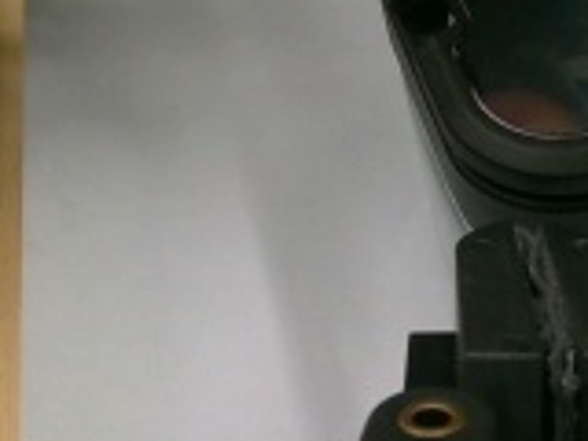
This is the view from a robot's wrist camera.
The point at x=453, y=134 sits 0.109 m from the camera.
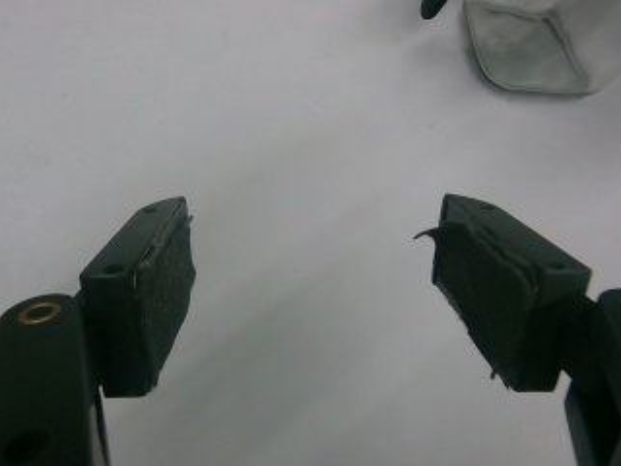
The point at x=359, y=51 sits 0.220 m from the camera.
